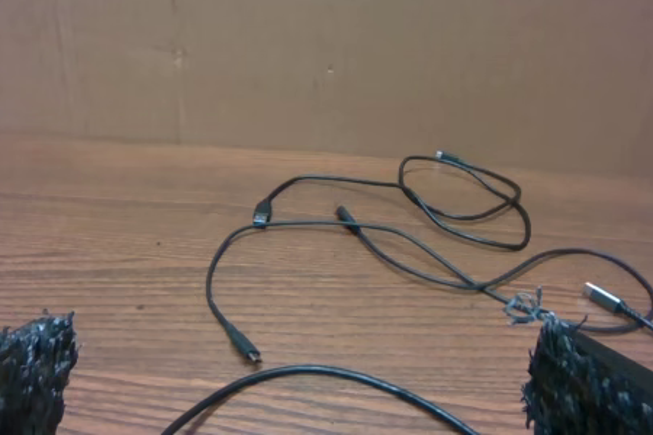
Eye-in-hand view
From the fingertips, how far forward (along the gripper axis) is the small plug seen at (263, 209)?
34.8 centimeters
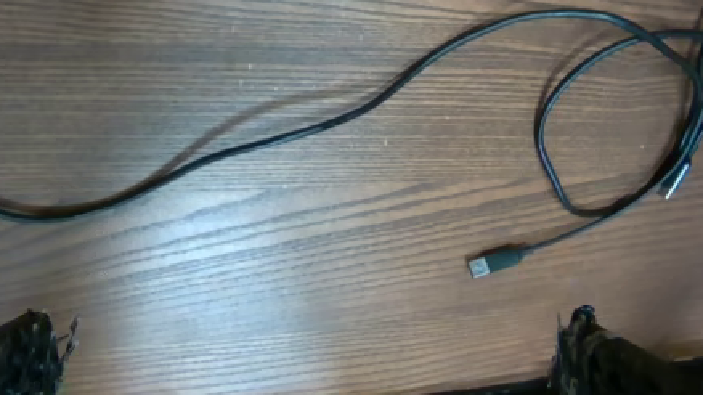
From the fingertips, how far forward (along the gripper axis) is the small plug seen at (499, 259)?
24.1 centimeters
